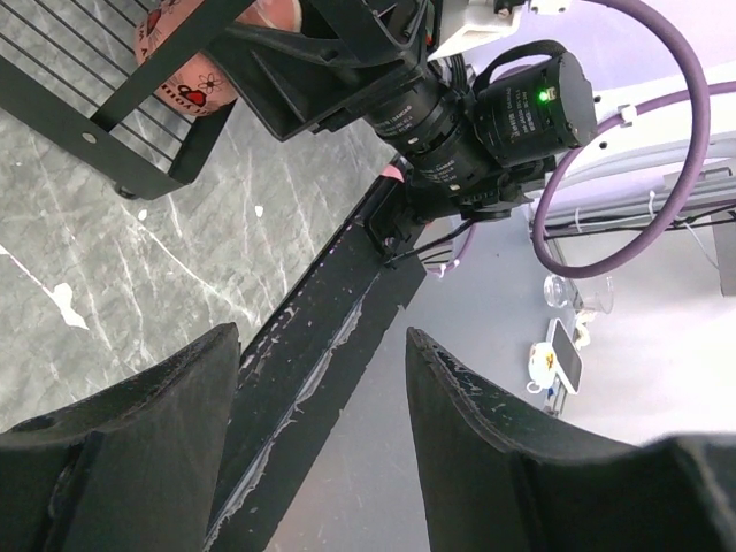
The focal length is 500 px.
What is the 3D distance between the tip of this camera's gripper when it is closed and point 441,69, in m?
0.223

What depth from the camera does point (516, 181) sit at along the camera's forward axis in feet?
1.253

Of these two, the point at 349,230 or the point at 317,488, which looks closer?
the point at 317,488

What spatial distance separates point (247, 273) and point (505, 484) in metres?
0.379

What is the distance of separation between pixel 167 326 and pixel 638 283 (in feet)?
2.963

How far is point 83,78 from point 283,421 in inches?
11.98

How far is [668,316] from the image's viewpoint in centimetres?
99.0

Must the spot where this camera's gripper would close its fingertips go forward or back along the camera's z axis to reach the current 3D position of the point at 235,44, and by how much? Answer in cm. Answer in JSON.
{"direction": "forward", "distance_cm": 11.4}

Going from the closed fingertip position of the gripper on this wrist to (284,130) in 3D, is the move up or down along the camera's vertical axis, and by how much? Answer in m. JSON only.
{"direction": "up", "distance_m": 0.106}

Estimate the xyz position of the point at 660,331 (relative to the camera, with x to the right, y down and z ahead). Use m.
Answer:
(0.584, 0.112, 1.018)

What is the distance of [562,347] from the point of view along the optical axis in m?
0.907

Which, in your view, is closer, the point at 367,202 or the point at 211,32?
the point at 211,32

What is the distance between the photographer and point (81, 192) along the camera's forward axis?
0.321 m

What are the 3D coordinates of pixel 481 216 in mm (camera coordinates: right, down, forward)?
(119, -63, 534)

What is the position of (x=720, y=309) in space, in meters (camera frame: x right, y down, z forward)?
(0.650, 0.063, 0.945)

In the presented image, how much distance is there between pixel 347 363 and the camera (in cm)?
49.2

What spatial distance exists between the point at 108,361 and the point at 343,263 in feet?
0.809

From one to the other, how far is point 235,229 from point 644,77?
59.0 centimetres

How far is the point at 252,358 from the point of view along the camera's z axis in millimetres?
411

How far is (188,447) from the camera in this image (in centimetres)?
9.7

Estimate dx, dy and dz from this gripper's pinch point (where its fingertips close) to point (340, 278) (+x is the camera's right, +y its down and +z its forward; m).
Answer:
(-0.014, -0.015, 0.352)

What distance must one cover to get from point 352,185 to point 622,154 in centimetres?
25.6

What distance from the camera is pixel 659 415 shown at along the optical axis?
1.168m

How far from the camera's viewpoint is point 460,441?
81 mm

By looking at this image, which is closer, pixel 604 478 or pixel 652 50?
pixel 604 478

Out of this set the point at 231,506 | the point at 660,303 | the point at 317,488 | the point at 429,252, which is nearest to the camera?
the point at 231,506

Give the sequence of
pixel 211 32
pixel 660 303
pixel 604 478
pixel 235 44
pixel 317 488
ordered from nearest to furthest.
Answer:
1. pixel 604 478
2. pixel 211 32
3. pixel 235 44
4. pixel 317 488
5. pixel 660 303
